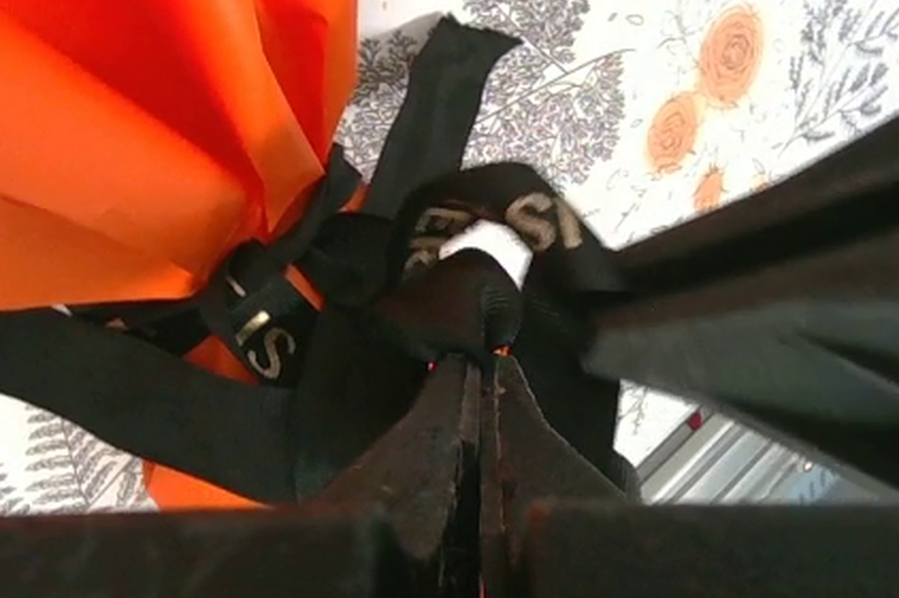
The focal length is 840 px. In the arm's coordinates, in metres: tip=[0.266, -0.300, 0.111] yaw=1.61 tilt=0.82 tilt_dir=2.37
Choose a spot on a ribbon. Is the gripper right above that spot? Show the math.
Ribbon: pixel (439, 228)
Where the gripper would land: (251, 230)
Gap right in the image: about 0.004 m
Gap up in the image: about 0.021 m
Image right, in the arm's axes = (cos(yaw), sin(yaw)) = (cos(1.61), sin(1.61)) = (-0.039, 0.999)
Image up, in the arm's axes = (-sin(yaw), cos(yaw)) = (-0.999, -0.039)
Move = gap right * image right + gap up * image up = 0.004 * (-0.039, 0.999) + 0.021 * (-0.999, -0.039) = (-0.021, 0.003) m
Goal = tip + move = (0.266, -0.300) + (-0.021, 0.003) = (0.245, -0.297) m
Length of the move = sqrt((-0.021)^2 + 0.003^2) = 0.021 m
Lined up (within 0.02 m)? 0.021 >= 0.02, so no
